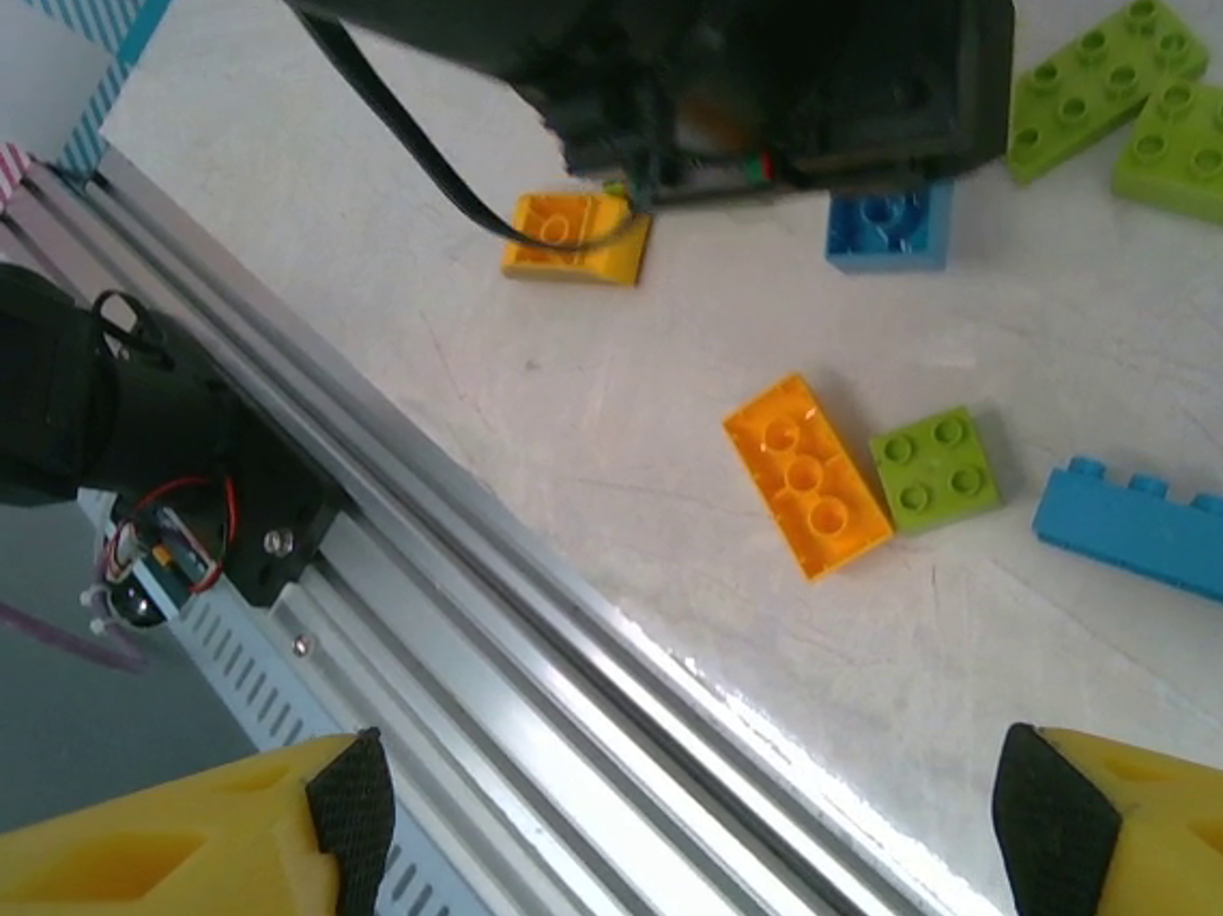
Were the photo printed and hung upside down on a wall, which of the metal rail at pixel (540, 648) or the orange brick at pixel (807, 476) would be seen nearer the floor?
the orange brick

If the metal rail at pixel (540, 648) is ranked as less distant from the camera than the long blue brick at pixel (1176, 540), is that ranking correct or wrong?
wrong

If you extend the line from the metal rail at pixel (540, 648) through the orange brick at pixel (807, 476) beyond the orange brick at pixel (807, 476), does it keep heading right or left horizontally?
right

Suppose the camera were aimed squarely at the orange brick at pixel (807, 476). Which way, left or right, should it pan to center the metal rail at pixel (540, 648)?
left

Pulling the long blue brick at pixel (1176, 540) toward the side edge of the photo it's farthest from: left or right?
left

